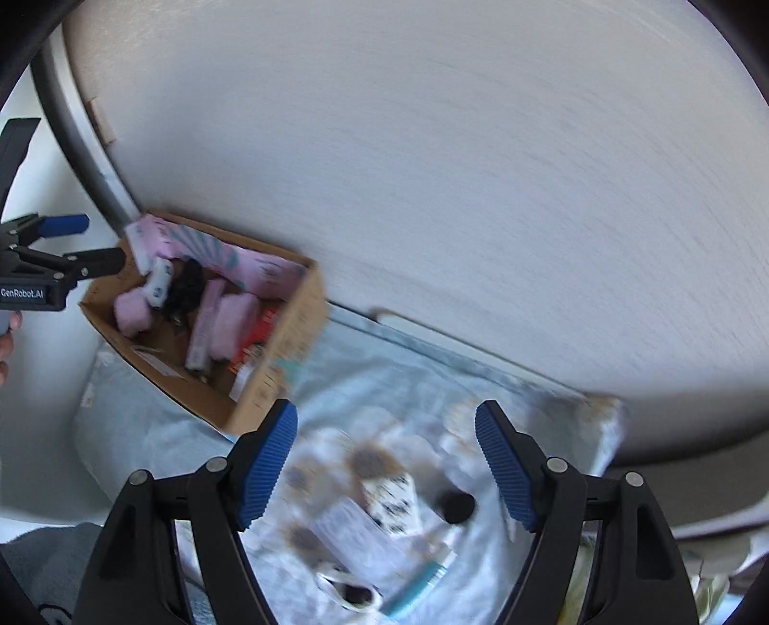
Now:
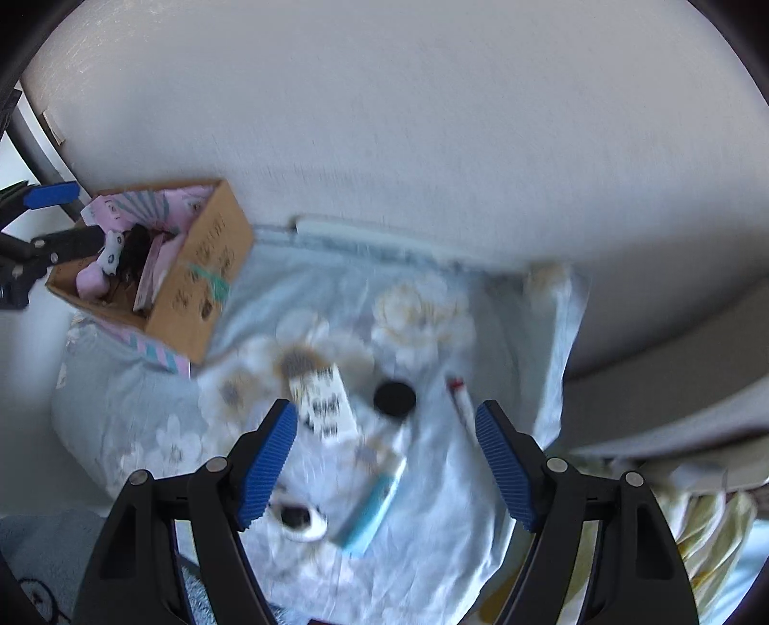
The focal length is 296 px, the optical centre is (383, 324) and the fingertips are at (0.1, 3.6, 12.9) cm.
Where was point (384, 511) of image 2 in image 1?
[427, 589]
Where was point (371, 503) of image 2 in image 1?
[418, 583]
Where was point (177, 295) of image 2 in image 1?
[256, 390]
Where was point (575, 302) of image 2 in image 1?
[617, 432]
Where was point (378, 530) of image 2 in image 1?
[419, 602]
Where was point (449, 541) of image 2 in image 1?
[473, 611]
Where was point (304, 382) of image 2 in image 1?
[378, 485]
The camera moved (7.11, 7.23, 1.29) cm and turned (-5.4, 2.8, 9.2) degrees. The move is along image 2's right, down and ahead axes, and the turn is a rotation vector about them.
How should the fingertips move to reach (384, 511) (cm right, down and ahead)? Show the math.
In image 1: (427, 589)
Lens distortion: too large to triangulate
Estimated depth ≈ 21.1 cm
Right of the camera ≈ 0.1 cm
Down from the camera ≈ 15.6 cm
Offset = (right, down, depth) - fingertips = (0.1, 15.6, 21.1) - (0.1, 3.6, 12.9) = (0.0, 12.0, 8.2) cm
Between the fingers? no
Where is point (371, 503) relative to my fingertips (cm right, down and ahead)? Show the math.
In image 1: (418, 583)
Lens distortion: too large to triangulate
Estimated depth ≈ 21.2 cm
Right of the camera ≈ -1.0 cm
Down from the camera ≈ 14.8 cm
Offset = (right, down, depth) - fingertips = (-1.0, 14.8, 21.2) - (0.1, 3.6, 12.9) = (-1.1, 11.2, 8.3) cm
Between the fingers? no
